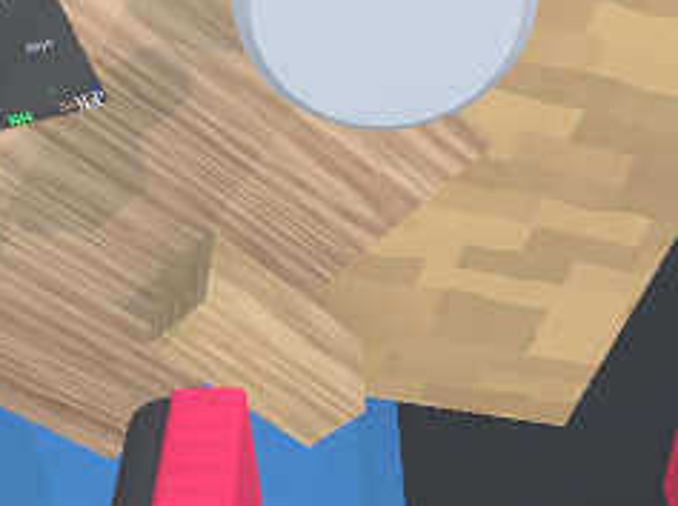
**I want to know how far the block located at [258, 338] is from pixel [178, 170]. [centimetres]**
7.1 cm

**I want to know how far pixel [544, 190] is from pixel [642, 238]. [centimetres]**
5.1 cm

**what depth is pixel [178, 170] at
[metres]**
0.392 m

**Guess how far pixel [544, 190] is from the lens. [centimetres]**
40.1 cm

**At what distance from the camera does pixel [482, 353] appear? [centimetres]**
46.1 cm

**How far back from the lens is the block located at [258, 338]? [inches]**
15.5 in

